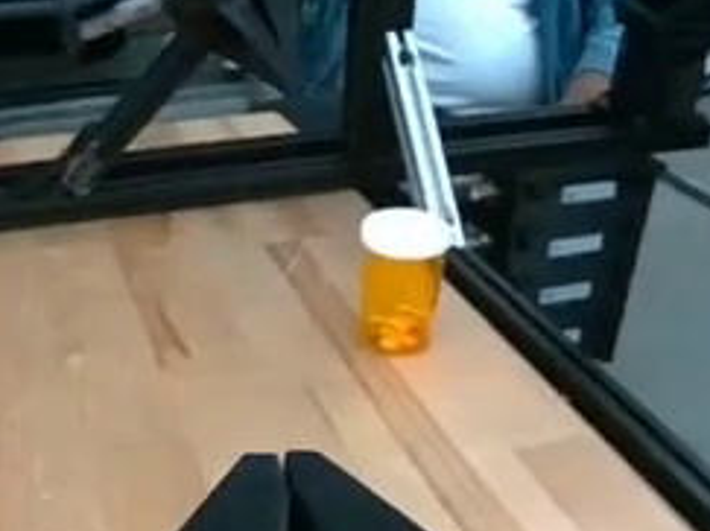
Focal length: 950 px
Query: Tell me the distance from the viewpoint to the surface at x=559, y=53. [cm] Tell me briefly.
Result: In this image, the depth of the surface at x=559, y=53 is roughly 148.7 cm.
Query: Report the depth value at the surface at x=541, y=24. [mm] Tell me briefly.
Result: Relative to the camera, the surface at x=541, y=24 sits at a depth of 1468 mm.
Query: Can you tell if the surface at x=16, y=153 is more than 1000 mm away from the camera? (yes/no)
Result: No.
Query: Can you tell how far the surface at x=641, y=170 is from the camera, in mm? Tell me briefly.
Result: Relative to the camera, the surface at x=641, y=170 sits at a depth of 776 mm.
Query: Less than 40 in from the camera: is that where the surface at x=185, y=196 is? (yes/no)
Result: Yes.
